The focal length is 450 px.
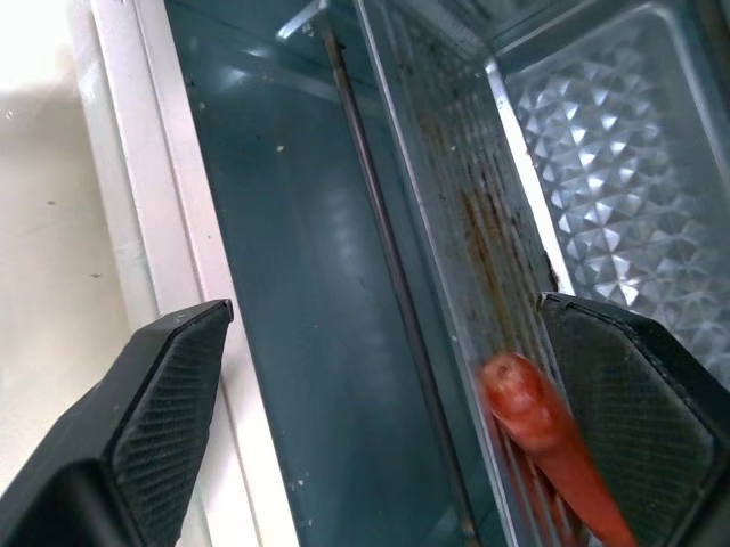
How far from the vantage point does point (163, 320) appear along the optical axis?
0.08 metres

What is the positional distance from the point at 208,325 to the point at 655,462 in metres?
0.08

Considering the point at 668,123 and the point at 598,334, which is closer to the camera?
the point at 598,334

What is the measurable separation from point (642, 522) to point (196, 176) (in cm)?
11.6

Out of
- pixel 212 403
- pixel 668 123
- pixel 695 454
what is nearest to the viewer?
pixel 695 454

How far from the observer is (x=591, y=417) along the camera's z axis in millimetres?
82

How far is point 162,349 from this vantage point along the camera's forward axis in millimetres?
71

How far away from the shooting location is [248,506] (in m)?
0.10

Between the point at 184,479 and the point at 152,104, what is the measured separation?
90 mm

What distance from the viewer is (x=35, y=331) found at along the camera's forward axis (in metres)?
0.13

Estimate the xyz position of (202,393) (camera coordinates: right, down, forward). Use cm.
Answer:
(-2.9, 2.2, 8.2)

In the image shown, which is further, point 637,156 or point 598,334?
point 637,156

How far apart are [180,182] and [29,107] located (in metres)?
0.09

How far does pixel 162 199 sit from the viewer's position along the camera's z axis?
10.8cm

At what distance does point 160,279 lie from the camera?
4.10 inches

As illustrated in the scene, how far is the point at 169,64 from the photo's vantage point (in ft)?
0.40

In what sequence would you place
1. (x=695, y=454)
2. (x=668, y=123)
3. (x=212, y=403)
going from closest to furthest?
(x=695, y=454) < (x=212, y=403) < (x=668, y=123)

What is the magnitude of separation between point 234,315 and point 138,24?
3.30 inches

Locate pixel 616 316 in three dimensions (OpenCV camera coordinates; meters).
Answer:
(0.044, 0.007, 0.076)

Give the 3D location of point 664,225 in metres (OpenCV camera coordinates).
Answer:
(0.149, -0.024, 0.217)

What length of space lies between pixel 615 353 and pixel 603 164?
0.633 feet

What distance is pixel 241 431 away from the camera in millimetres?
106

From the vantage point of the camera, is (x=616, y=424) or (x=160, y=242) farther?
(x=160, y=242)
